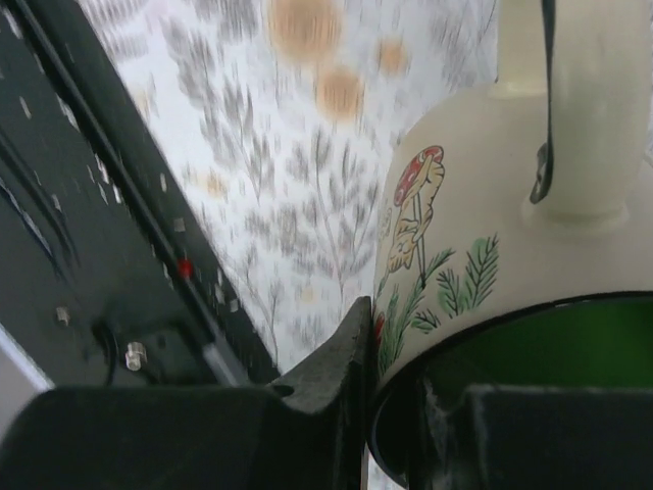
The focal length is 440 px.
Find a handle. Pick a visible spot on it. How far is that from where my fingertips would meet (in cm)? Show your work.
Where the fingertips would meet: pixel (388, 304), depth ≈ 14.9 cm
Handle: pixel (598, 31), depth ≈ 6.9 cm
Forward = object depth - fingertip depth = 6.9 - 14.9 = -8.0 cm
Right of the fingertips ≈ 3.4 cm
Down from the fingertips ≈ -5.3 cm
Straight-line distance = √(forward² + right² + down²) = √((-8.0)² + 3.4² + (-5.3)²) = 10.2 cm
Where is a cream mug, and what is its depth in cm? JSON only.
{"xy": [565, 280], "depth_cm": 7.9}
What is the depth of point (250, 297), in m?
0.317
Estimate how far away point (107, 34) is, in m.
0.242
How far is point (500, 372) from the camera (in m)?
0.141
